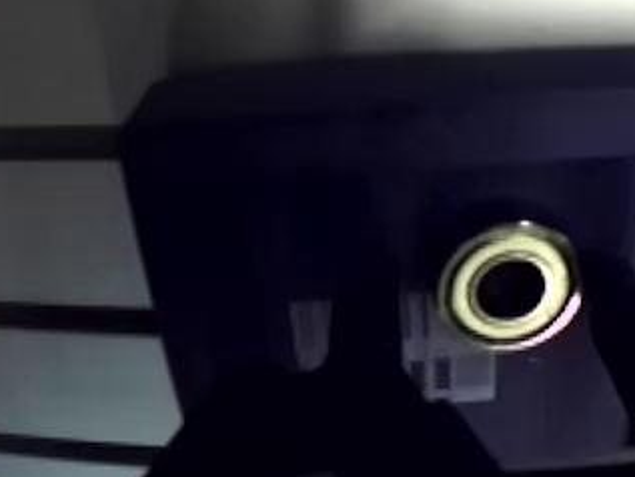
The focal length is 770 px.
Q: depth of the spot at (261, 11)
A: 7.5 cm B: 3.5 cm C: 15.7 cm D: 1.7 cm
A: C: 15.7 cm
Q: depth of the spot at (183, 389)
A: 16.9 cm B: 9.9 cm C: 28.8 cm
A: A: 16.9 cm
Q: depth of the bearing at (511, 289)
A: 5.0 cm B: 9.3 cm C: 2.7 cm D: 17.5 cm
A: D: 17.5 cm
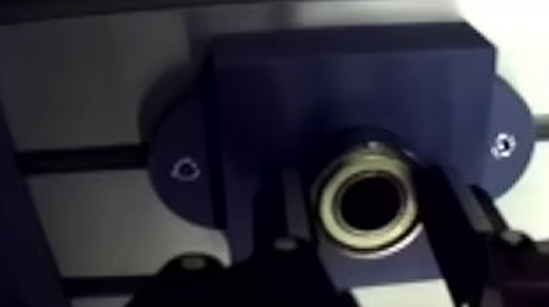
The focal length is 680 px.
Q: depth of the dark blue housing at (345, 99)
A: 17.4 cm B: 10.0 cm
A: A: 17.4 cm
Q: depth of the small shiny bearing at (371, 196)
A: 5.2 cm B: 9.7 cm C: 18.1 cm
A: C: 18.1 cm
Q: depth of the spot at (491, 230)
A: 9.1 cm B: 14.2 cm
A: B: 14.2 cm
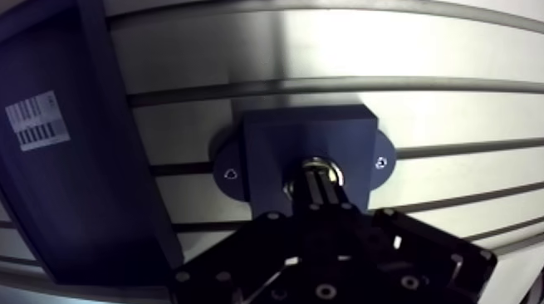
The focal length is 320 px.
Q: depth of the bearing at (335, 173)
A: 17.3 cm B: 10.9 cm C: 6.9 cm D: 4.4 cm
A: A: 17.3 cm
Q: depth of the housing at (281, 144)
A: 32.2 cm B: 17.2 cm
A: B: 17.2 cm
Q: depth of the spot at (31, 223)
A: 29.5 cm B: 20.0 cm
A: B: 20.0 cm
